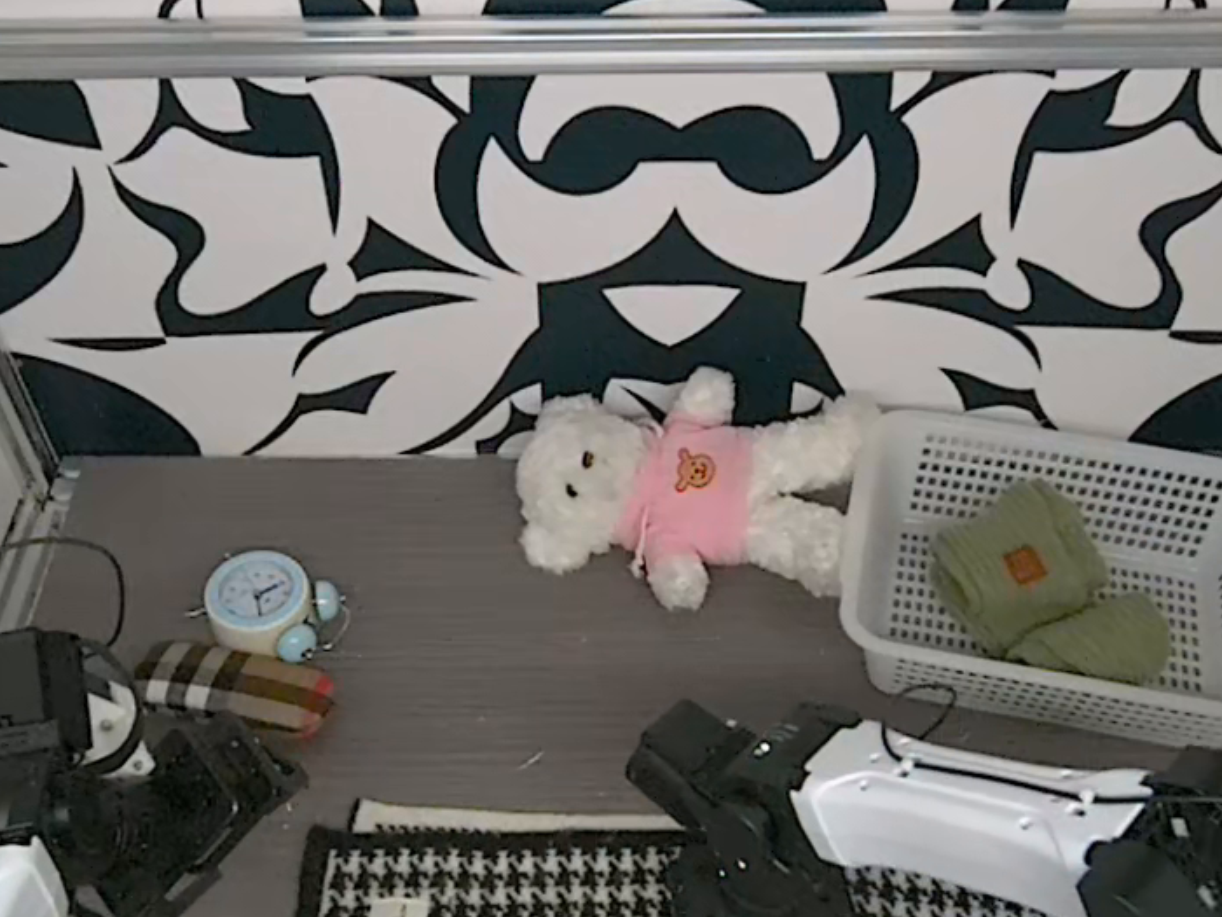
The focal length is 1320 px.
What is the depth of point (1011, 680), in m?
0.988
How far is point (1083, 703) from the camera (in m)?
0.992
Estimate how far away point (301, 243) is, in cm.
108.3
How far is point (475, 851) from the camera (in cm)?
96.5
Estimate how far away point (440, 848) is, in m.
0.963
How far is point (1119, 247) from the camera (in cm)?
110.6
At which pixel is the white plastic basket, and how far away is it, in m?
(1147, 587), 1.126 m
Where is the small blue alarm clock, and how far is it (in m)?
(252, 598), 1.065 m
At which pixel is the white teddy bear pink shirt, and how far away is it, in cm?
(690, 488), 109.3 cm
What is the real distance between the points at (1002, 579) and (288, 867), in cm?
58.3
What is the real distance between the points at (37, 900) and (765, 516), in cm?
68.2
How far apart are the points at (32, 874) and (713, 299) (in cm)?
76.5
